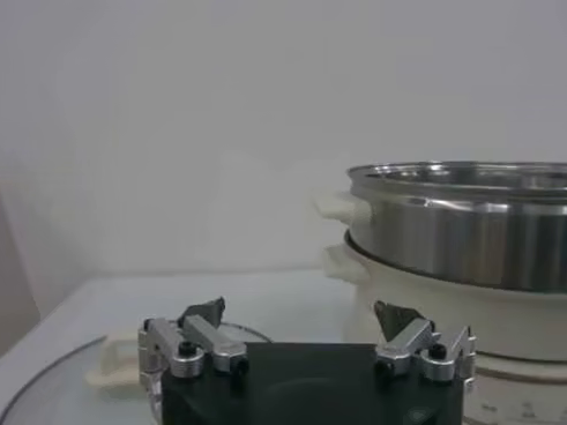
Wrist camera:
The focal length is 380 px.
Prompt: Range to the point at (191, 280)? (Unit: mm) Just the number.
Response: 717

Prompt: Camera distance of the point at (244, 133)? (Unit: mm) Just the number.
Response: 679

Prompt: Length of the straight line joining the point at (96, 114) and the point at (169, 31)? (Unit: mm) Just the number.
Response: 190

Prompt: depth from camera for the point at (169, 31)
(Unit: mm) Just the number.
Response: 639

